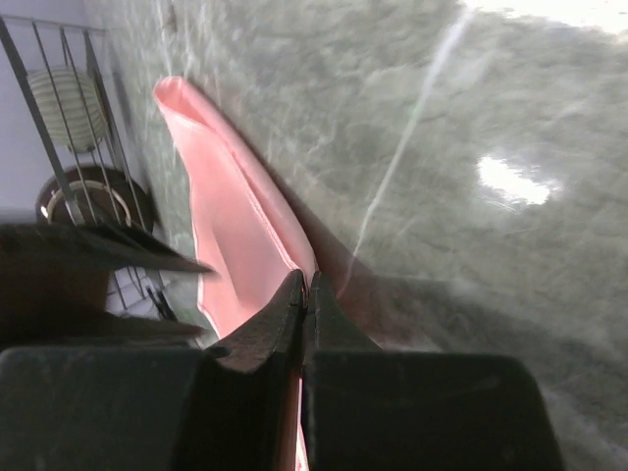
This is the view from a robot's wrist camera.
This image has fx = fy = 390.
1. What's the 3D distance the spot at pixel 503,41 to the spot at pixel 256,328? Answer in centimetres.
roughly 8.5 cm
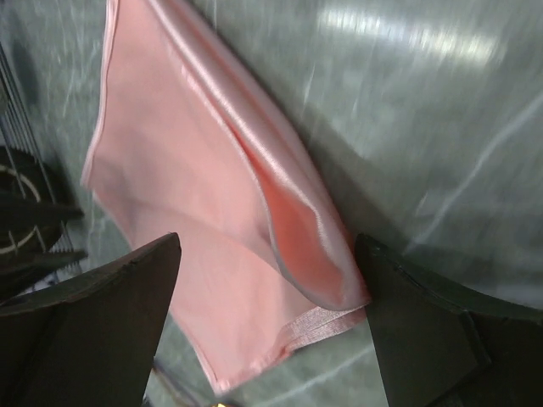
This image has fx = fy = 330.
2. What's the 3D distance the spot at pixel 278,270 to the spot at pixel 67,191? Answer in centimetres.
roughly 39.8 cm
